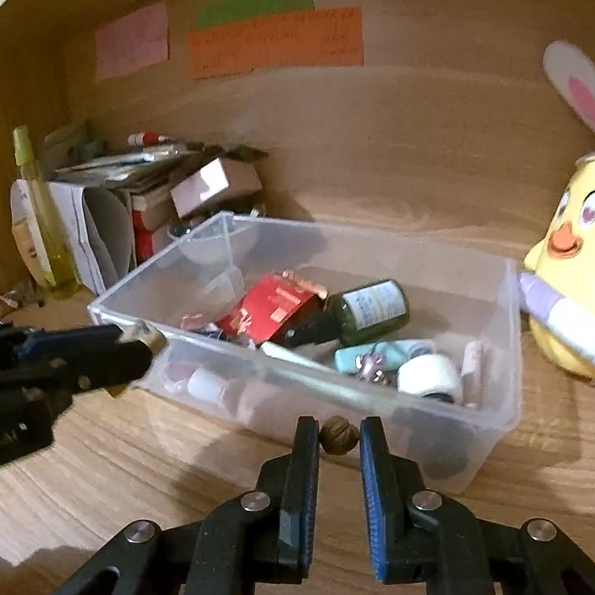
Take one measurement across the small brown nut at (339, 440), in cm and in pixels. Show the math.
Actual size ≈ 1.4 cm
Opposite edges: (339, 415), (339, 455)
Apparent size = 455 − 415 = 40 px
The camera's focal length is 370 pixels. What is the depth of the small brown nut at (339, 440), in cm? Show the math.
Depth = focal length × actual size / apparent size = 370 × 1.4 / 40 = 12.9 cm
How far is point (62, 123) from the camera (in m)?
0.397
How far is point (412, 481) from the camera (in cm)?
9.1
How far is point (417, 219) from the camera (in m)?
0.369
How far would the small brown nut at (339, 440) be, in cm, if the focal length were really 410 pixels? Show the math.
Depth = focal length × actual size / apparent size = 410 × 1.4 / 40 = 14.3 cm
